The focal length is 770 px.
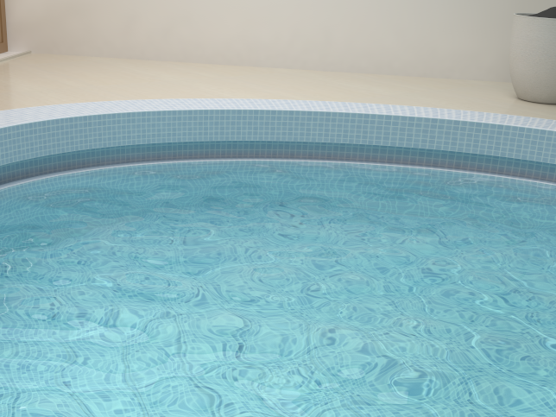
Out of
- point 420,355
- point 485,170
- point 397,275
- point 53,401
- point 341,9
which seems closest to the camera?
point 53,401

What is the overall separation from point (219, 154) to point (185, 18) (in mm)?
2669

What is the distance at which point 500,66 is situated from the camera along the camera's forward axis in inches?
280

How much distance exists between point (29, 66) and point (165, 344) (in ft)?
15.4

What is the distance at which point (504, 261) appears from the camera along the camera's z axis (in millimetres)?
3492

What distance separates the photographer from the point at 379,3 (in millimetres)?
7019

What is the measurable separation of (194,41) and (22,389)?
17.9 feet

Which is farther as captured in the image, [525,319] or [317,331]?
[525,319]

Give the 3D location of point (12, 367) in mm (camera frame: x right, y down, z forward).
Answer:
(-831, 497, 2345)

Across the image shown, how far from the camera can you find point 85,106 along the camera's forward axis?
4.62m

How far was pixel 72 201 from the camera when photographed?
3947 millimetres

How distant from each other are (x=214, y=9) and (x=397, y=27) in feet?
5.52

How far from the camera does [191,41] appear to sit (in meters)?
7.25

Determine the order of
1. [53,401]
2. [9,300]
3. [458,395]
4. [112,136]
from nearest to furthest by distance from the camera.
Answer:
[53,401]
[458,395]
[9,300]
[112,136]

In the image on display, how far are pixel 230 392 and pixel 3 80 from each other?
4.32 metres

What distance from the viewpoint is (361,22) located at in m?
7.08

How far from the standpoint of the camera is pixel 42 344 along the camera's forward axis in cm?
249

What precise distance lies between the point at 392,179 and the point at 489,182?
60cm

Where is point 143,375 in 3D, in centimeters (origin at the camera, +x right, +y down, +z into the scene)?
(-42, 52, 235)

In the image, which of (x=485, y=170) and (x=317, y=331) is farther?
(x=485, y=170)

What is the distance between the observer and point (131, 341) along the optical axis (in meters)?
2.55

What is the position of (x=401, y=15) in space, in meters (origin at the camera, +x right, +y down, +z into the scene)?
(1.11, -1.73, 7.04)

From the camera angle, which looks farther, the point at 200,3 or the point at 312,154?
the point at 200,3
